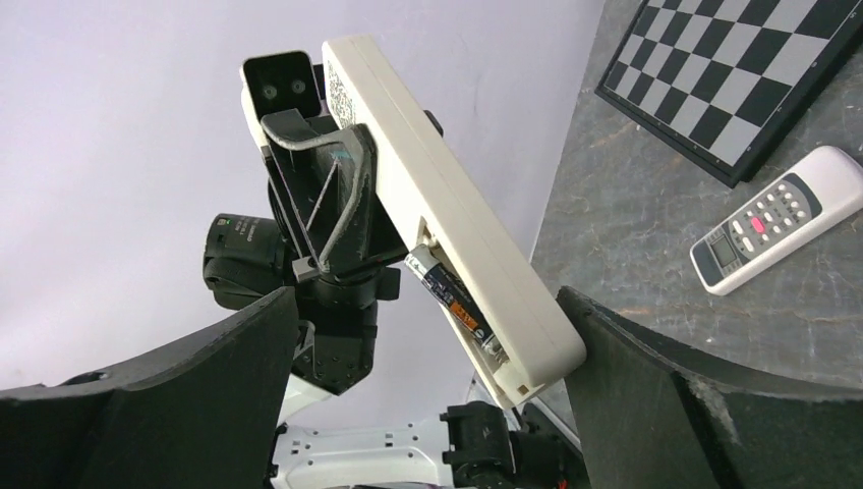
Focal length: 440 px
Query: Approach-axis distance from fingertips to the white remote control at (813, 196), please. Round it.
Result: Roughly 14 centimetres.
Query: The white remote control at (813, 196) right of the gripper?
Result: Yes.
